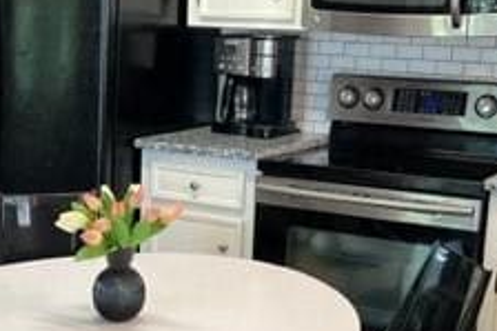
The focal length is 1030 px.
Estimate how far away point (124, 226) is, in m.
2.221
